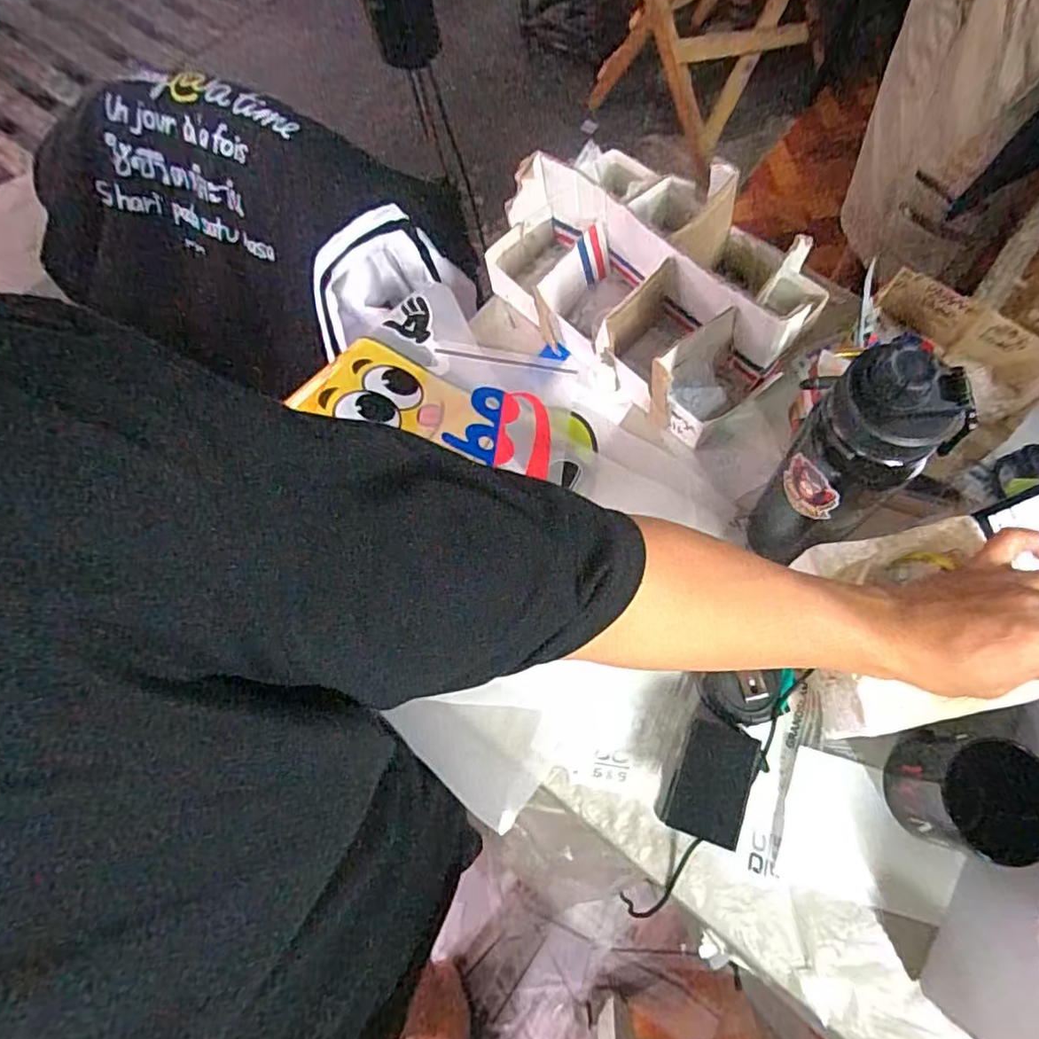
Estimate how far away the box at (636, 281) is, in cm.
62.4
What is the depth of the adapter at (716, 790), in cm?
48.6
